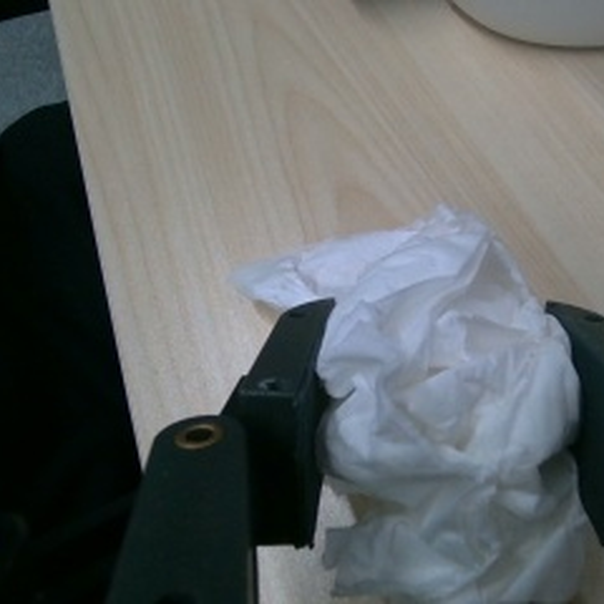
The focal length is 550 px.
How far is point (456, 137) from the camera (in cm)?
14.9
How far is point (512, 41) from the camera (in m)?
0.162
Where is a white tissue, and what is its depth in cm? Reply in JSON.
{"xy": [441, 429], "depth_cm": 7.4}
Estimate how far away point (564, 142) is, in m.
0.143
